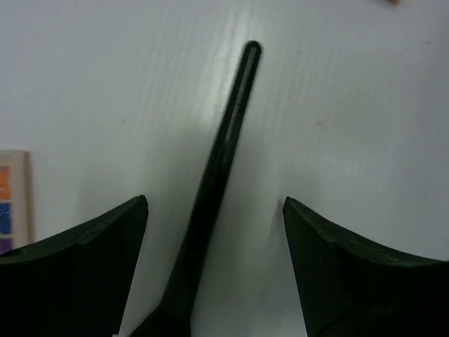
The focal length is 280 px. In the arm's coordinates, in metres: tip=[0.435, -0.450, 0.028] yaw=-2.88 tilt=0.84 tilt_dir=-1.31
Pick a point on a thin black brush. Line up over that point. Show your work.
Thin black brush: at (225, 147)
Spot straight below the gripper: (214, 203)
Error right in the image ≈ 0.006 m
Error up in the image ≈ 0.029 m
Image right, in the arm's axes = (cos(yaw), sin(yaw)) = (cos(-2.88), sin(-2.88)) = (-0.966, -0.259)
Image up, in the arm's axes = (-sin(yaw), cos(yaw)) = (0.259, -0.966)
Move = error right × image right + error up × image up = 0.006 × (-0.966, -0.259) + 0.029 × (0.259, -0.966) = (0.002, -0.030) m
New position = tip + move = (0.435, -0.450) + (0.002, -0.030) = (0.437, -0.480) m
Distance to move = √(0.002² + (-0.030)²) = 0.030 m
Lined up already (within 0.02 m)? 0.030 ≥ 0.02, so no
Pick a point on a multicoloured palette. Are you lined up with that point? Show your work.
Multicoloured palette: at (12, 200)
Spot straight below the gripper: (214, 203)
Error right in the image ≈ -0.108 m
Error up in the image ≈ 0.002 m
Image right, in the arm's axes = (cos(yaw), sin(yaw)) = (cos(-2.88), sin(-2.88)) = (-0.966, -0.259)
Image up, in the arm's axes = (-sin(yaw), cos(yaw)) = (0.259, -0.966)
Move = error right × image right + error up × image up = -0.108 × (-0.966, -0.259) + 0.002 × (0.259, -0.966) = (0.105, 0.026) m
New position = tip + move = (0.435, -0.450) + (0.105, 0.026) = (0.540, -0.424) m
Distance to move = √(0.105² + 0.026²) = 0.108 m
Lined up (within 0.02 m)? 0.108 ≥ 0.02, so no
